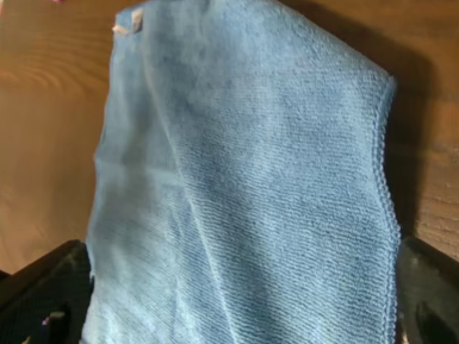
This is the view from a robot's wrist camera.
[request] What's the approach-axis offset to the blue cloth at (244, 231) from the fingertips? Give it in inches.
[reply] 3.7 inches
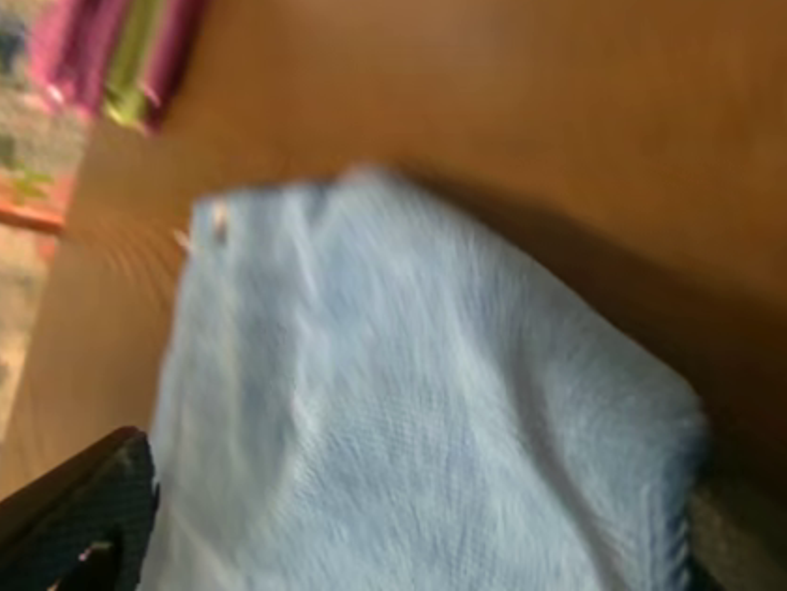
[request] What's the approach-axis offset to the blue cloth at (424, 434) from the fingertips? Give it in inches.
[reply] 1.8 inches
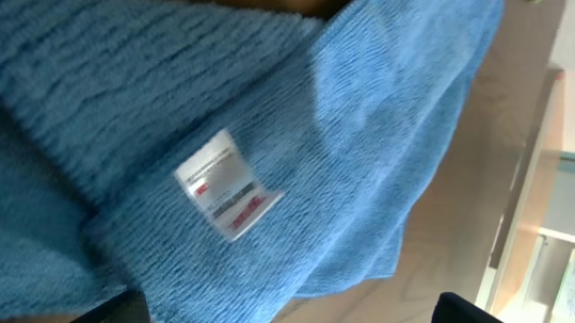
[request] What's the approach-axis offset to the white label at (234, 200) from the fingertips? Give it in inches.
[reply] 1.1 inches
